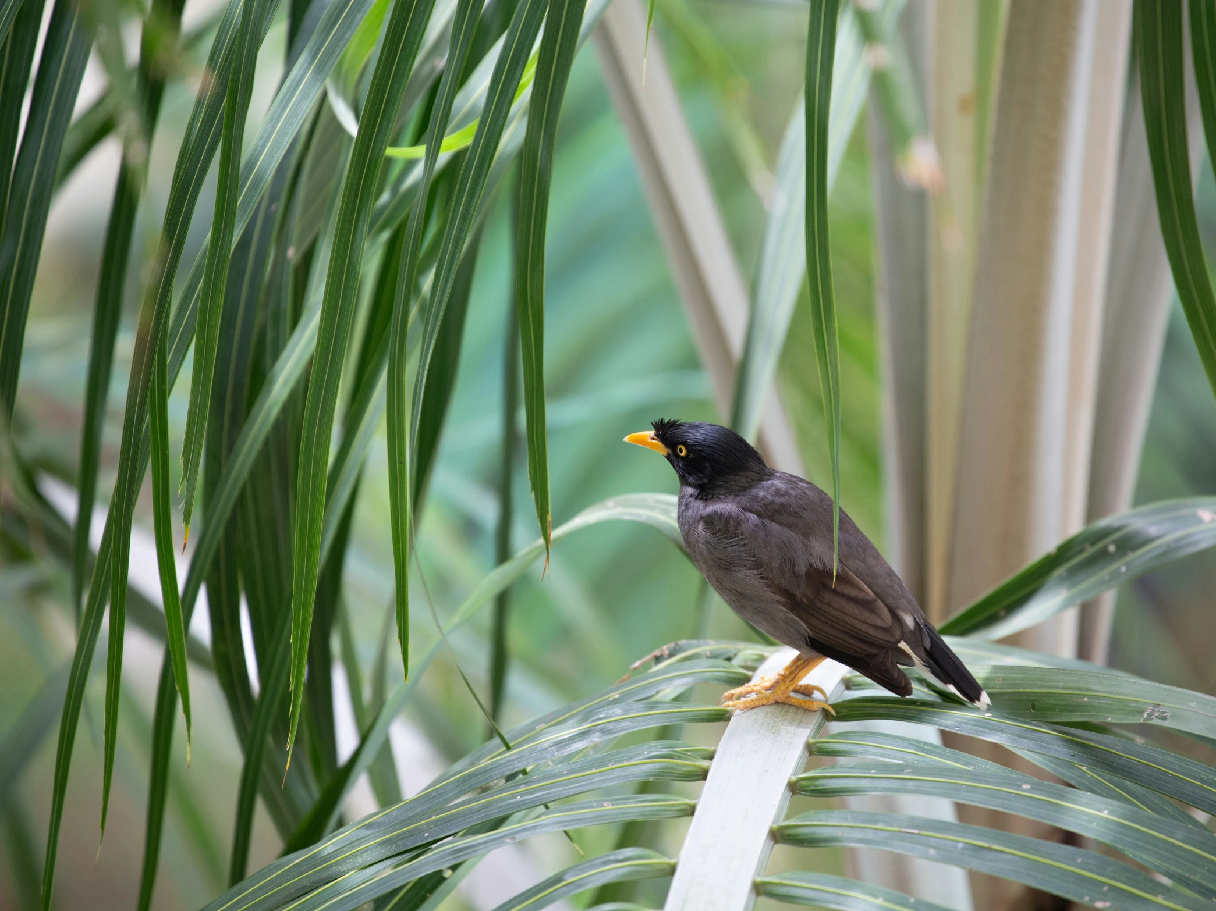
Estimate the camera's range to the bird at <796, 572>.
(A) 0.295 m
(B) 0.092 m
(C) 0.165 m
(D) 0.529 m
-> D
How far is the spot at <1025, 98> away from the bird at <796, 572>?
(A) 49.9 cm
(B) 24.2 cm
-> B
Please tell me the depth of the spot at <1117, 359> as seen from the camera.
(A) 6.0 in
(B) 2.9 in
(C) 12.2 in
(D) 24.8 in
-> D
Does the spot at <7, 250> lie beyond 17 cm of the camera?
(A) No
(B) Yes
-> B
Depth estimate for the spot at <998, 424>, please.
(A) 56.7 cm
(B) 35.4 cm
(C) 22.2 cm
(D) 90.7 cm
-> A
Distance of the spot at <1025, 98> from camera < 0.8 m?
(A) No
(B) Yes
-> B
